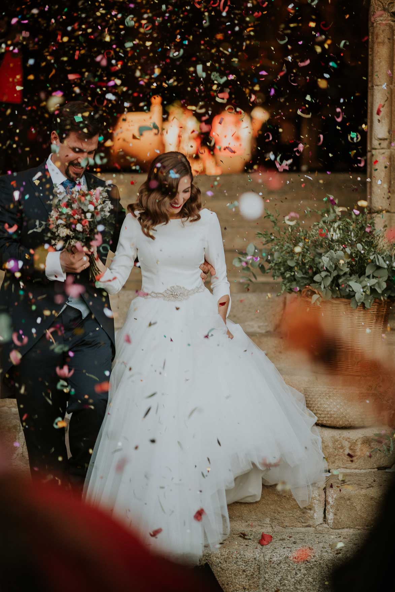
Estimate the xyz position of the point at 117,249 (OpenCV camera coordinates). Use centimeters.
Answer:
(-39, -23, 299)

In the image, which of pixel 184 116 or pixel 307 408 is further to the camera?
pixel 184 116

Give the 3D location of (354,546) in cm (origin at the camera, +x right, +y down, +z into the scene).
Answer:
(67, 107, 263)

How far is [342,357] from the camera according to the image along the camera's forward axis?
135 inches

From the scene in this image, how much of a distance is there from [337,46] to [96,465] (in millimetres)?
5995

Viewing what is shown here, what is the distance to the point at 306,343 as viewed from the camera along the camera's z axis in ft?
11.8

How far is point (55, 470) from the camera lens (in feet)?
8.43

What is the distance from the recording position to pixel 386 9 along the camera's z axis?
162 inches

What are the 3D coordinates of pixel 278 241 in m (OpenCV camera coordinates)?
(0.48, -0.32, 3.63)

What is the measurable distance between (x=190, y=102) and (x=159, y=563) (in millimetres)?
7867

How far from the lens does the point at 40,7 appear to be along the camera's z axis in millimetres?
6098

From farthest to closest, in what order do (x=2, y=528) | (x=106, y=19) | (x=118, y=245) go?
(x=106, y=19) → (x=118, y=245) → (x=2, y=528)

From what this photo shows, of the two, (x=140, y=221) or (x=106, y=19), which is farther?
(x=106, y=19)

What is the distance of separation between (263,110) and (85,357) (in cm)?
603

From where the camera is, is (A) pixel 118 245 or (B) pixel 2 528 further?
(A) pixel 118 245

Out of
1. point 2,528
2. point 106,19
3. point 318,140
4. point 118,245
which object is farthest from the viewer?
point 318,140

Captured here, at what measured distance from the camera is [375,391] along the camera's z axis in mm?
3371

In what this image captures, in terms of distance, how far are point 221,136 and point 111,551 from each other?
804 centimetres

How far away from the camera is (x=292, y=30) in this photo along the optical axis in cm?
704

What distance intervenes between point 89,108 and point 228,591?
2.08 m

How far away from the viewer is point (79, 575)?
0.54 metres

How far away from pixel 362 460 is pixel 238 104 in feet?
19.0

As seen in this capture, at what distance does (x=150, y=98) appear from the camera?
800 cm
